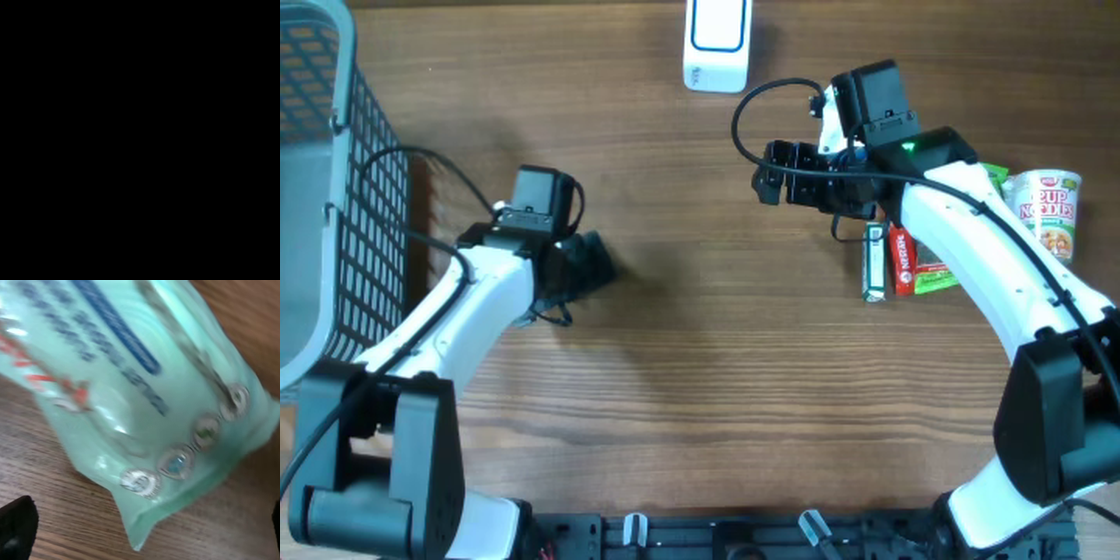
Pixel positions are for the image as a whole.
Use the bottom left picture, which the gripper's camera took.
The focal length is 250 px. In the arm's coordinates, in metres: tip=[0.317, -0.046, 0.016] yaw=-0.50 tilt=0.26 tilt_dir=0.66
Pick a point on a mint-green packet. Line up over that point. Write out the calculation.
Mint-green packet: pixel (141, 397)
Going straight down, the gripper lands at: (154, 509)
Gap right in the image ≈ -0.005 m
Gap up in the image ≈ 0.043 m
Image right, in the arm's axes = (cos(yaw), sin(yaw)) = (cos(-0.50), sin(-0.50)) = (0.878, -0.479)
Image up, in the arm's axes = (-sin(yaw), cos(yaw)) = (0.479, 0.878)
Move = gap right · image right + gap up · image up = -0.005 · (0.878, -0.479) + 0.043 · (0.479, 0.878) = (0.016, 0.040) m
Target = tip + move = (0.317, -0.046) + (0.016, 0.040) = (0.333, -0.006) m
Length of the move = √(0.016² + 0.040²) = 0.043 m
Lined up before moving (within 0.02 m)? 0.043 ≥ 0.02, so no
